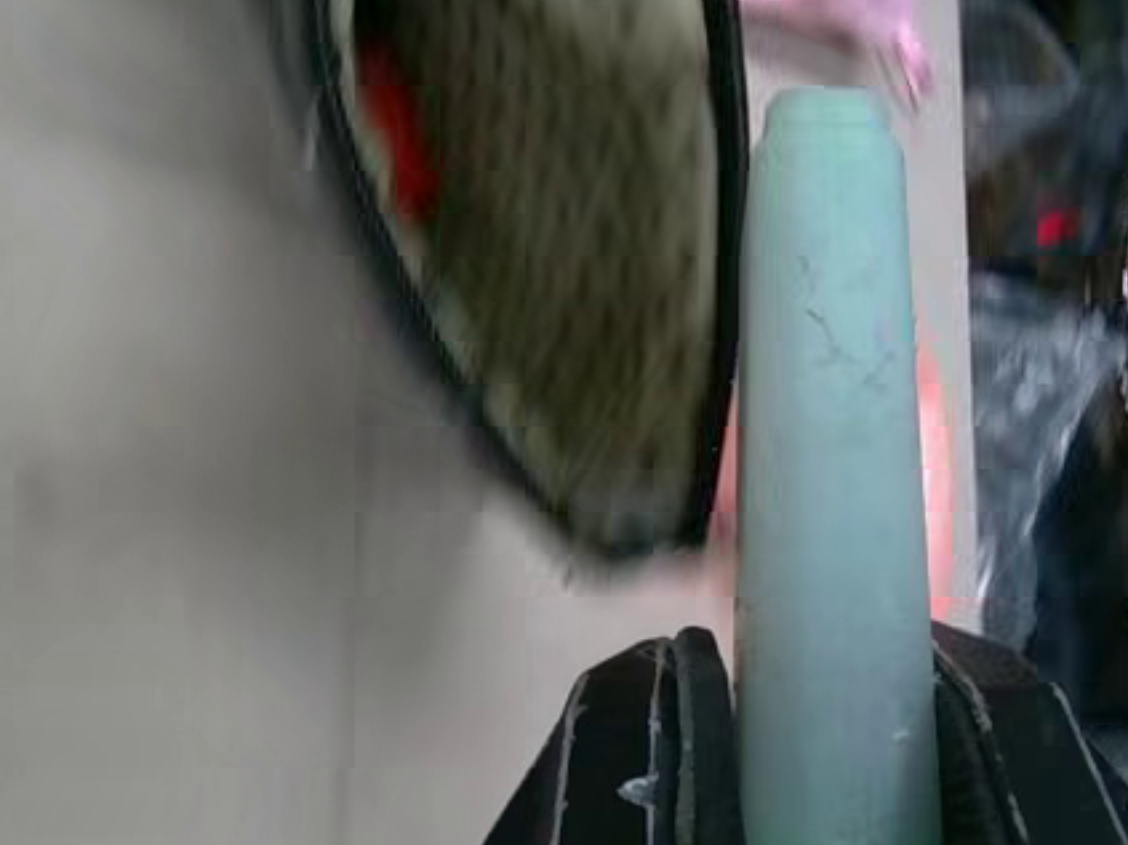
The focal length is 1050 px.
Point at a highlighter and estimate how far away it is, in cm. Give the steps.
Pixel: (830, 475)
Opposite edges: (738, 649), (930, 638)
Apparent size = √((930 - 738)² + (649 - 638)²) = 192 px
Real size ≈ 1.5 cm
Distance = focal length × real size / apparent size = 1050 × 1.5 / 192 = 8.2 cm
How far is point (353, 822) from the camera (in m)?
0.218
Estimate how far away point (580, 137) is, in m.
0.141
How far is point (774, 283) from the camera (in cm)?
9.3
